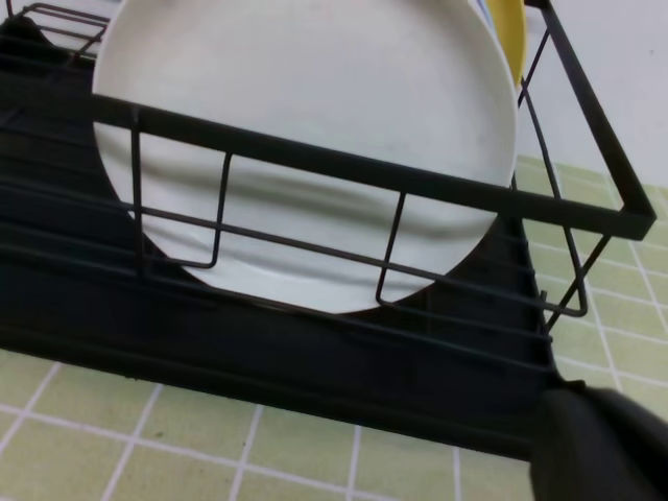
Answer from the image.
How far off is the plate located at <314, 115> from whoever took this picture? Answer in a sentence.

The plate located at <314, 115> is at a depth of 0.321 meters.

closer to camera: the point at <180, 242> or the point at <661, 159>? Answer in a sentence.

Looking at the point at <180, 242> and the point at <661, 159>, what sits nearer the lens is the point at <180, 242>.

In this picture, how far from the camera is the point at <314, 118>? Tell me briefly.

The point at <314, 118> sits 0.321 meters from the camera.

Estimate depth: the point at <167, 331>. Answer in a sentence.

From the viewpoint of this photo, the point at <167, 331> is 0.314 meters away.

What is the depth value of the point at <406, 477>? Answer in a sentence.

The camera sees the point at <406, 477> at a depth of 0.289 meters.

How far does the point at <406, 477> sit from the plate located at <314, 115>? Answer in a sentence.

The distance of the plate located at <314, 115> from the point at <406, 477> is about 0.180 meters.

